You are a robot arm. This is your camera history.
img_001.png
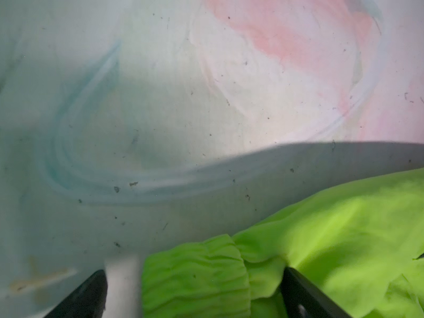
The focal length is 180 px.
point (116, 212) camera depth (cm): 9
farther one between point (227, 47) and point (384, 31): point (384, 31)
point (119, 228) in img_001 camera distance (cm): 9
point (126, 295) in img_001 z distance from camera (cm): 10
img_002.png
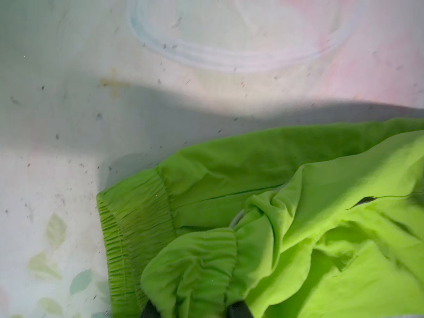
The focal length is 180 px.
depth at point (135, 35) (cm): 16
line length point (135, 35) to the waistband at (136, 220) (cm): 15
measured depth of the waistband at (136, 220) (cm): 16
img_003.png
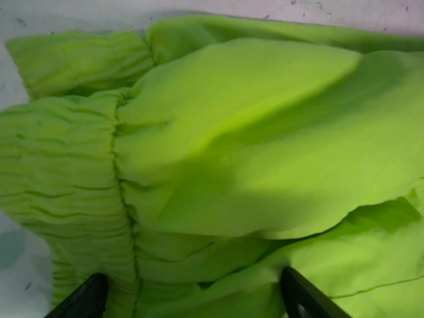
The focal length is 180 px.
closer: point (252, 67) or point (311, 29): point (252, 67)
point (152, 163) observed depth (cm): 7
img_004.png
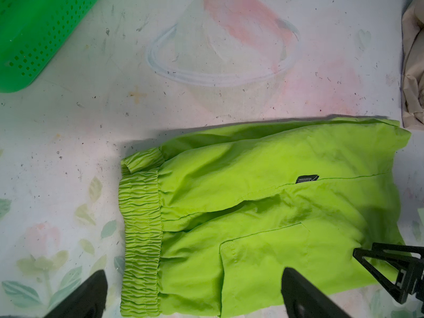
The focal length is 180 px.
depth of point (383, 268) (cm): 31
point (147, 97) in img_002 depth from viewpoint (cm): 16
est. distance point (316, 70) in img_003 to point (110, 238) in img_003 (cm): 12
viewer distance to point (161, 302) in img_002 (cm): 6
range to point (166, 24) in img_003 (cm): 9
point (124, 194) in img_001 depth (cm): 10
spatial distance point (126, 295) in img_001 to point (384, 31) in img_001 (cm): 29
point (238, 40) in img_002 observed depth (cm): 19
